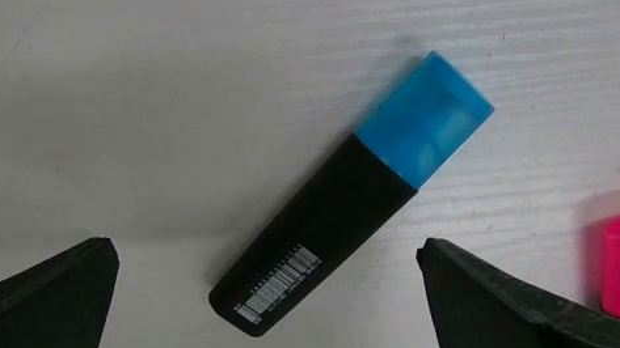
To line up with the blue-capped highlighter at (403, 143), the gripper must shift right.
The blue-capped highlighter lies ahead of the gripper tips, along the gripper axis, by 0.020 meters.
